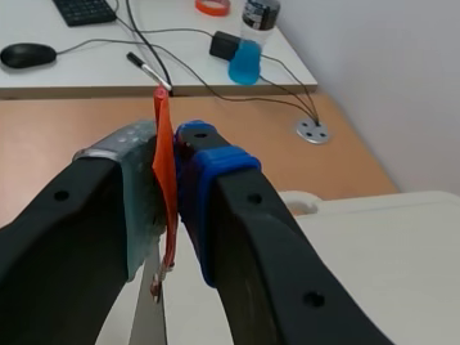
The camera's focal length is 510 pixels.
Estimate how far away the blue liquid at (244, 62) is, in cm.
108.1
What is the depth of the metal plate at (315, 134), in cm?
102.0
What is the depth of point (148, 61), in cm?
104.7
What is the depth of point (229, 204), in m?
0.090
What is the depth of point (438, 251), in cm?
53.3
